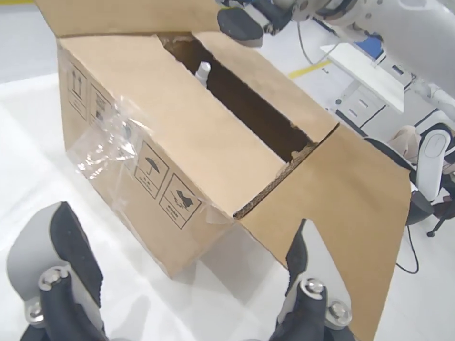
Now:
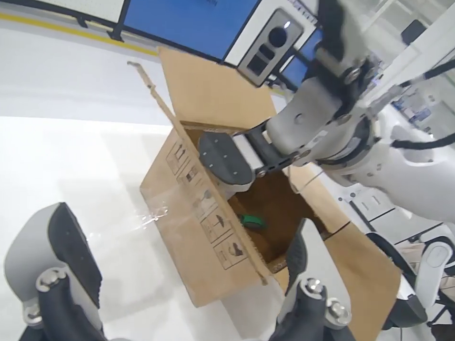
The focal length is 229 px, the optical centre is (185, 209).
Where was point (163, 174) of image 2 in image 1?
[76, 124]
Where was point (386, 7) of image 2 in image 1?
out of view
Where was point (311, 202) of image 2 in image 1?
[286, 110]
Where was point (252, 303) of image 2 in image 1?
[240, 251]
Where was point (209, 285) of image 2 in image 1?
[172, 251]
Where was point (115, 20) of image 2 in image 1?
out of view
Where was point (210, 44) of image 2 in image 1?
out of view
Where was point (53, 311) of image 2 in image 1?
on the gripper
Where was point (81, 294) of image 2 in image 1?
on the gripper
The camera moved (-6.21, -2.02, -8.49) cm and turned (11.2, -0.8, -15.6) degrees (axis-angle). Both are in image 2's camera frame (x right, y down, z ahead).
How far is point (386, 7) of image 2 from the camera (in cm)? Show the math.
Match in image 1: out of view, so can't triangulate
Depth by eye: about 410.9 cm
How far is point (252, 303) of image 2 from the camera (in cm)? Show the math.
Match in image 1: (240, 251)
Lens distortion: small
With the camera's turn undone = (240, 251) rotated by (-11.2, 0.8, 15.6) degrees = (226, 314)
Parallax in x = 226 - 252 = -26 px
Pixels from centre = 226 - 185 = 41 px
Depth = (focal length * move right - pixels from centre * move ahead) / parallax = (229 * (-6.21) - 41 * (-8.49)) / (-26) = (-1422.09 - (-348.09)) / (-26) = -1074 / (-26) = 41.3 cm
